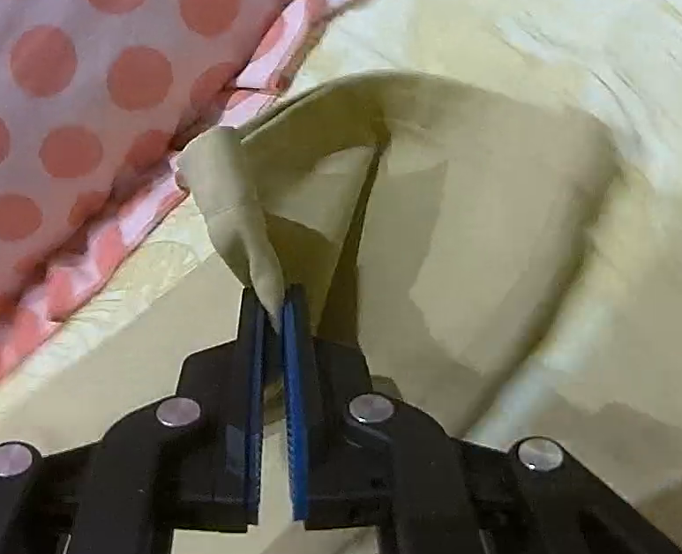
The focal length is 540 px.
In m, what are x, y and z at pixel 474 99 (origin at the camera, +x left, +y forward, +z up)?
(-0.034, 0.127, 0.043)

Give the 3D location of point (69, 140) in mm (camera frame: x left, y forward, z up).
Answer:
(113, 202, 54)

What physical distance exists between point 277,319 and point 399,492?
0.052 metres

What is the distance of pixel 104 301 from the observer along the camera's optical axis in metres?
0.206

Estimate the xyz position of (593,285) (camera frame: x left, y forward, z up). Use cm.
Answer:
(-5.2, 10.4, -0.4)

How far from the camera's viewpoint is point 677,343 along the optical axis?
0.288 ft

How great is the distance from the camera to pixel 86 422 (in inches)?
7.04

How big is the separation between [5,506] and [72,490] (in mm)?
12

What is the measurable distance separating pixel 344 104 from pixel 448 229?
4.3 centimetres

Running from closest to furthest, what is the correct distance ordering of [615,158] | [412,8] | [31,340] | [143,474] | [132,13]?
[143,474] → [615,158] → [412,8] → [132,13] → [31,340]

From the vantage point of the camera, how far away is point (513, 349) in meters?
0.109

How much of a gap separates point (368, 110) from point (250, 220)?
0.165ft

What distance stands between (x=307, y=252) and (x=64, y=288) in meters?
0.151

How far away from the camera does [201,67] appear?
20.9cm

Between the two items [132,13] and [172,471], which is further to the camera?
[132,13]

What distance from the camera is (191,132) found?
21.8 cm

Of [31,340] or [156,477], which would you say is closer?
[156,477]

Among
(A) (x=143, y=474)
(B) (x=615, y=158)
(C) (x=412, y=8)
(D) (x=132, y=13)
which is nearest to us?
(A) (x=143, y=474)

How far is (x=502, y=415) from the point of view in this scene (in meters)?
0.108

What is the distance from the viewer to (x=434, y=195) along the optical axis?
5.17 inches

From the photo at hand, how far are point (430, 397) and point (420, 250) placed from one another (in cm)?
3.5

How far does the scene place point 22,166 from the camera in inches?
7.84

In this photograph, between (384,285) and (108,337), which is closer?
(384,285)
